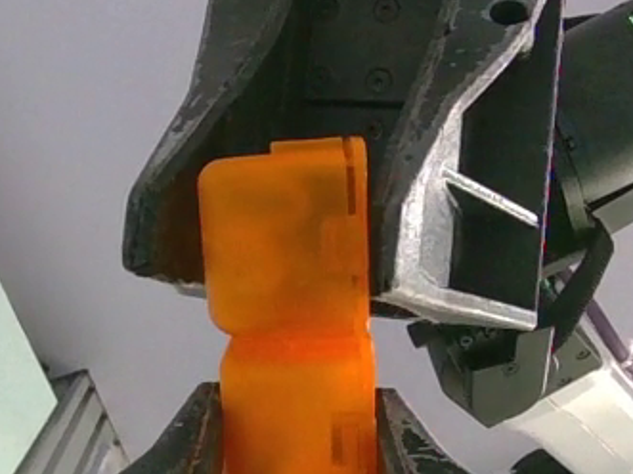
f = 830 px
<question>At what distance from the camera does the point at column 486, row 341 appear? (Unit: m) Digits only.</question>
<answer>0.297</answer>
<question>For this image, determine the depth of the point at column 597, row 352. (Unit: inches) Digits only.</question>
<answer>13.9</answer>
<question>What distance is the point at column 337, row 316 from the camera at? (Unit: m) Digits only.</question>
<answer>0.118</answer>
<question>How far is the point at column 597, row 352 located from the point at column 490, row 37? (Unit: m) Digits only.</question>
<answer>0.224</answer>
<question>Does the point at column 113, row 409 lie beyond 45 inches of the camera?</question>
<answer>no</answer>
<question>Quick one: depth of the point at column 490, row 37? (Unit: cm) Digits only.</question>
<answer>16.6</answer>
